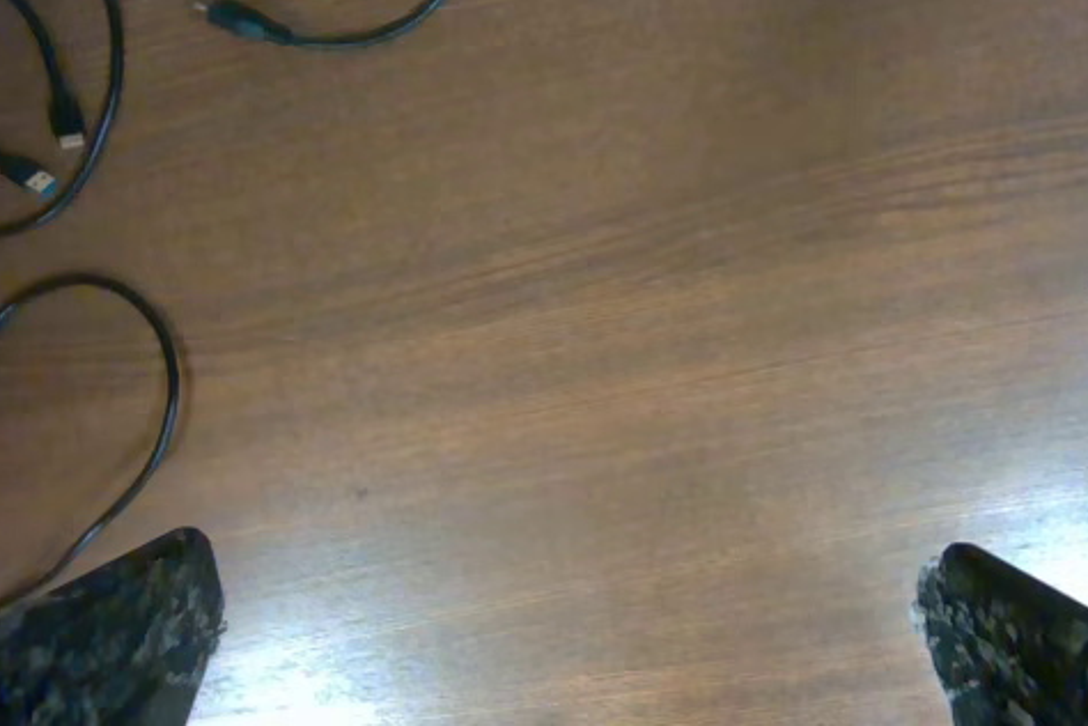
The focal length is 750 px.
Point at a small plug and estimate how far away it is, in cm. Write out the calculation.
Position in the image: (232, 14)
Edge pixels: (202, 3), (288, 41)
Size in the image = √((288 - 202)² + (41 - 3)²) = 94 px
True size ≈ 5.6 cm
Depth = focal length · true size / size in the image = 750 · 5.6 / 94 = 44.7 cm
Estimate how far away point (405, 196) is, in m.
0.429
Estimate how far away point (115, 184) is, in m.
0.442
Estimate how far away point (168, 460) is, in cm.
45.0
